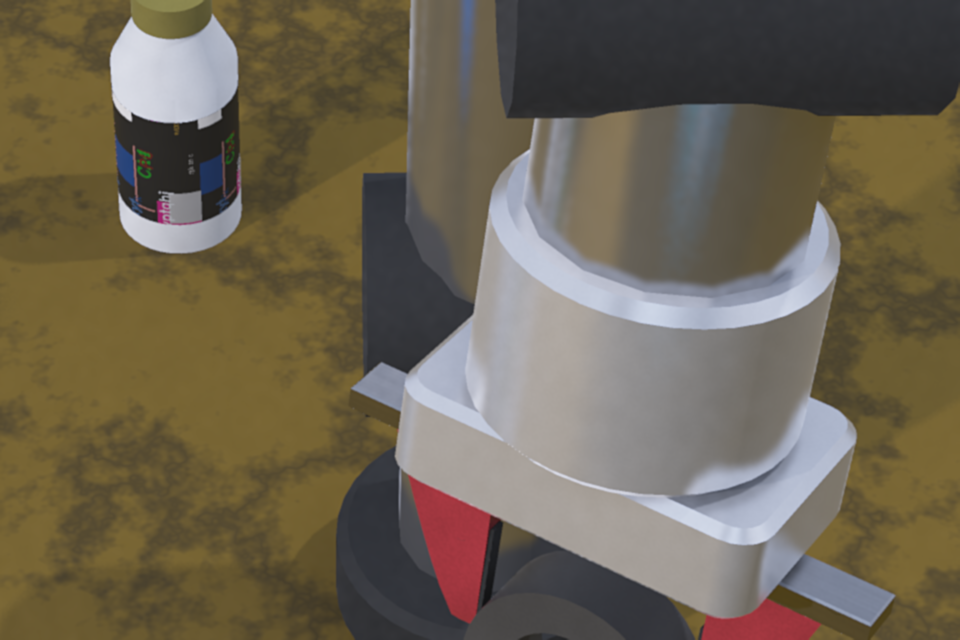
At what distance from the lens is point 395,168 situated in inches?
52.43

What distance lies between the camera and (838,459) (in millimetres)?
710

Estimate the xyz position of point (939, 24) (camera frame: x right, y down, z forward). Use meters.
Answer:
(0.085, -0.055, 0.619)

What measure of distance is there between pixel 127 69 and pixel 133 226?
7.8 centimetres

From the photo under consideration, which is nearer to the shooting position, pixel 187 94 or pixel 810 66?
pixel 810 66

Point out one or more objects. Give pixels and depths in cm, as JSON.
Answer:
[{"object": "bottle", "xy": [176, 126], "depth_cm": 124.7}]

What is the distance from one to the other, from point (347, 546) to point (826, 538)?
17.9 centimetres

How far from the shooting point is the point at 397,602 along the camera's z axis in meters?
1.126

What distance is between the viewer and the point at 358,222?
51.53 inches

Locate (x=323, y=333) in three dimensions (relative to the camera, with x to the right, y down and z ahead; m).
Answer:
(-0.059, 0.005, 1.265)

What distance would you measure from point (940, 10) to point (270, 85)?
2.520ft

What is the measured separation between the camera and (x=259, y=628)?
1162 mm

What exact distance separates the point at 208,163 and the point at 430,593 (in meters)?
0.221

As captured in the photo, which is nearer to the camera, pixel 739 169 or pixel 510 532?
pixel 739 169

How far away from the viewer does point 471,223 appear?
3.307ft

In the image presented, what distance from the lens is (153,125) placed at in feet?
4.094

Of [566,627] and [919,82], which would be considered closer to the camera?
[919,82]

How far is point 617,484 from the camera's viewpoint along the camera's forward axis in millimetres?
682
